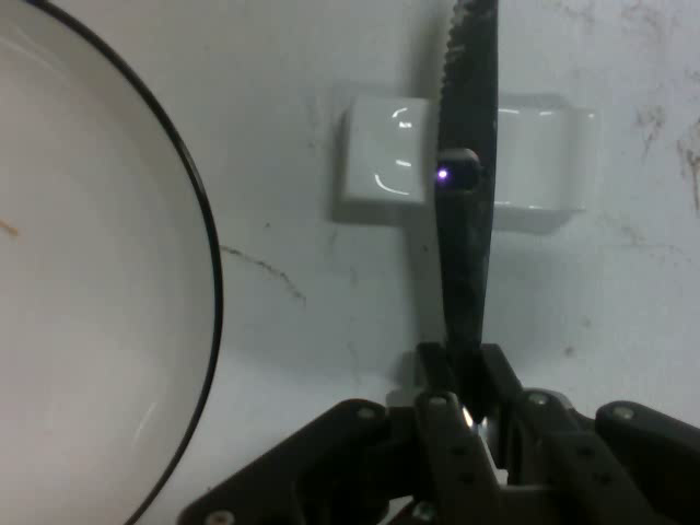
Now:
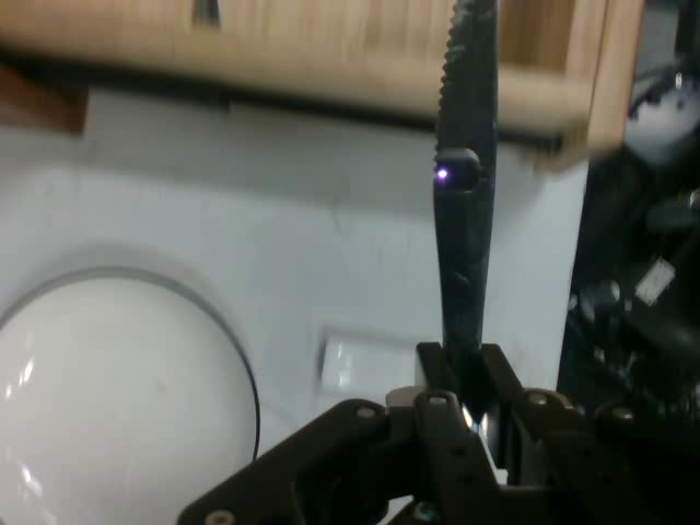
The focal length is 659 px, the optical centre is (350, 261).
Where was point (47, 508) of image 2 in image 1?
out of view
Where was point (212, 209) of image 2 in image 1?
out of view
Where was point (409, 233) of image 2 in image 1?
out of view
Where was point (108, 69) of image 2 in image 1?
out of view
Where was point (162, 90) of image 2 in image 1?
out of view
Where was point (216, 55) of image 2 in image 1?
out of view
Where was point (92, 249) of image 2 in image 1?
out of view
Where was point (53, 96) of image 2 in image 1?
out of view
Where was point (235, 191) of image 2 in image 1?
out of view
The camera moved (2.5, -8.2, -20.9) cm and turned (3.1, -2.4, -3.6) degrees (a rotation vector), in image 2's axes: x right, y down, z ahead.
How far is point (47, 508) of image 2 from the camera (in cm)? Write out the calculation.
Match in image 1: out of view, so can't triangulate
Depth ≈ 41.3 cm
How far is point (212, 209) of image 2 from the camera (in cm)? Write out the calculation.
Match in image 1: out of view, so can't triangulate
Depth ≈ 41.9 cm
